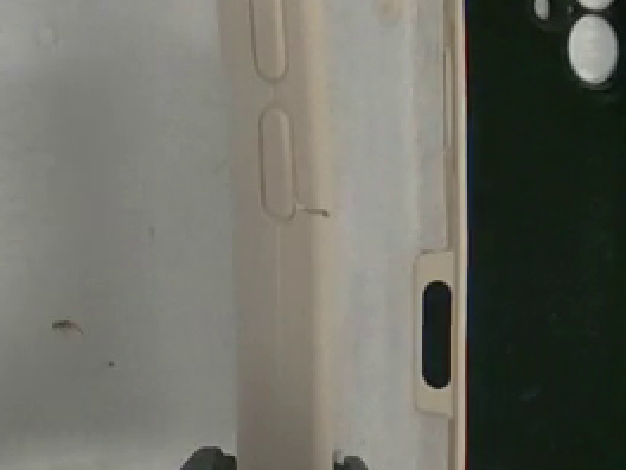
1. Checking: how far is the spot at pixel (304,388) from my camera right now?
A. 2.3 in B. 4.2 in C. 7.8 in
B. 4.2 in
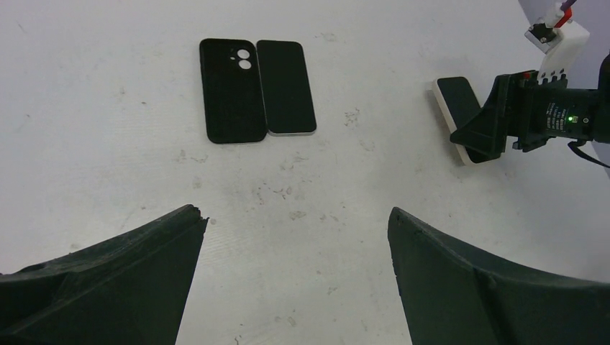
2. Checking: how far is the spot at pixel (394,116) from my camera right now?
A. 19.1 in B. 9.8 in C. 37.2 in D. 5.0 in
A. 19.1 in
